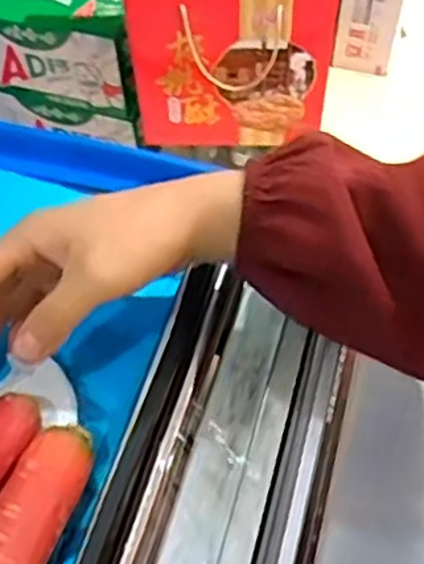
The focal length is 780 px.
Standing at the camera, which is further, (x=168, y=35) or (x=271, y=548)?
(x=168, y=35)

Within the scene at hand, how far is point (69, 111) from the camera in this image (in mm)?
1529

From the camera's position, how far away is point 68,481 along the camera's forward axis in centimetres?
38.9

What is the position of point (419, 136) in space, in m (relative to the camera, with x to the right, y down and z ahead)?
(0.545, -0.379, 1.996)

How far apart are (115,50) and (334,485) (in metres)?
1.041

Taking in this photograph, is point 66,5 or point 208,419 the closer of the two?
point 208,419

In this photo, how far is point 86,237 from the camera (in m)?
0.370

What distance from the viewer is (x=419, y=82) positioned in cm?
193.0

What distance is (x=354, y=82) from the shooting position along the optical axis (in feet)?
6.041

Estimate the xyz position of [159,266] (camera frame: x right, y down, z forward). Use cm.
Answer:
(-2.5, -0.8, 37.0)

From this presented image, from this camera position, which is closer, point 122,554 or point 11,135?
point 122,554

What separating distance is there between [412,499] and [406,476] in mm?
14

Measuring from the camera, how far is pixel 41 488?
382 mm

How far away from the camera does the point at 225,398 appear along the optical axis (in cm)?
45.8

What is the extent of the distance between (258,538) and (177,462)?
5.5cm

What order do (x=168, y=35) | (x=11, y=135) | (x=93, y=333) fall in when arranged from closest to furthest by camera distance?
(x=93, y=333), (x=11, y=135), (x=168, y=35)

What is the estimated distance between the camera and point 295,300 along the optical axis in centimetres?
41.7

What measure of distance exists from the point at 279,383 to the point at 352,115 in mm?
1593

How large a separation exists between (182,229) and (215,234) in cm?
1.9

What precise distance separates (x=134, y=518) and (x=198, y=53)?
0.899 m

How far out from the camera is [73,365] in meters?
0.447

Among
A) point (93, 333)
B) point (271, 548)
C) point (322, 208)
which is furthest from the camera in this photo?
point (93, 333)

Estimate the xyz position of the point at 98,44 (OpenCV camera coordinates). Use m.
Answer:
(-0.199, -0.413, 1.316)
